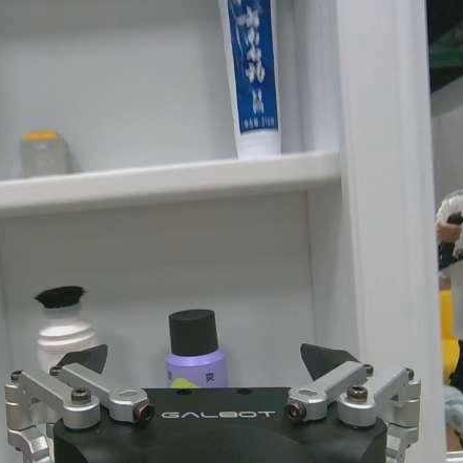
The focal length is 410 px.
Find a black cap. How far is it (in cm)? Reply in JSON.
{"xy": [192, 325], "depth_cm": 28.7}
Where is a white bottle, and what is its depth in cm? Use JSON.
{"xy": [68, 333], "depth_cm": 27.9}
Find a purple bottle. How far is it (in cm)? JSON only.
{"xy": [196, 361], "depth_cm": 28.5}
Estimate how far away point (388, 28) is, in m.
0.224
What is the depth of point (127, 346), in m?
0.358
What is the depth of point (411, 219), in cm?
23.1
